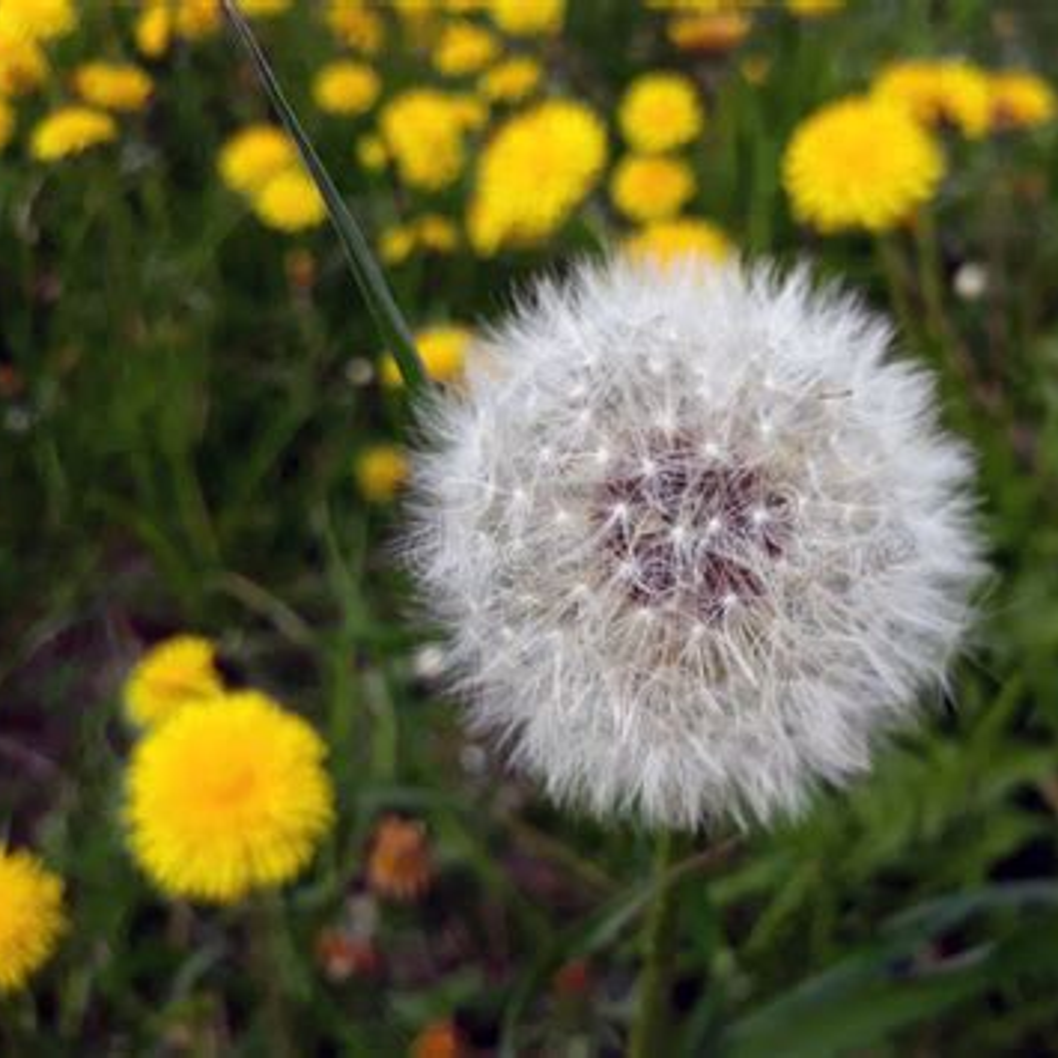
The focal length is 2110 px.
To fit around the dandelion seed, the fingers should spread 4.9 cm.
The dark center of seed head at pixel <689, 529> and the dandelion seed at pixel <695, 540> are 0.1 cm apart.
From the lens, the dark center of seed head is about 17.5 cm away.
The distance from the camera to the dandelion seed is 17.5 cm.
